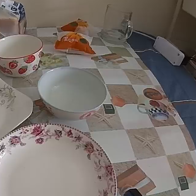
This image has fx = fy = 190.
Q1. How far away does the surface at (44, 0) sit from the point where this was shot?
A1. approx. 547 mm

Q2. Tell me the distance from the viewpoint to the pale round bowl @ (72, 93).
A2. approx. 337 mm

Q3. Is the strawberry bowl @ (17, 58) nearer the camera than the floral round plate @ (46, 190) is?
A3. no

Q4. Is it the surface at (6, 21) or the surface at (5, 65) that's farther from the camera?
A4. the surface at (6, 21)

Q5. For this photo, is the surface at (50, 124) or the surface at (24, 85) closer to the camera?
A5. the surface at (50, 124)

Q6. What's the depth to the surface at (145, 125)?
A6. approx. 350 mm

